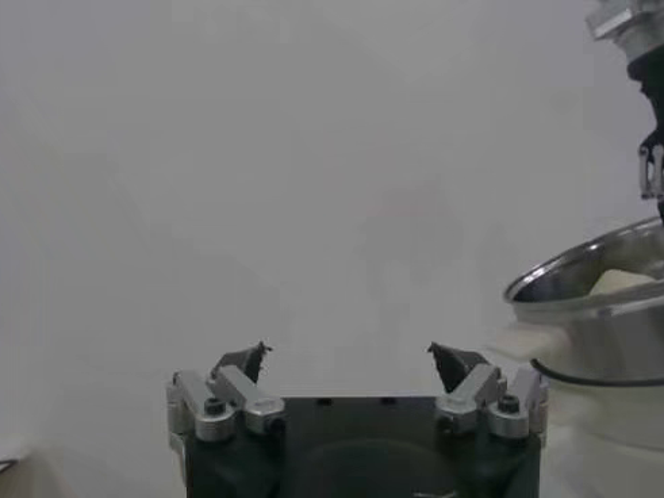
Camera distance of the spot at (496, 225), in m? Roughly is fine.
About 0.71 m.
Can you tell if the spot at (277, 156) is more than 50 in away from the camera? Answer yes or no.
No.
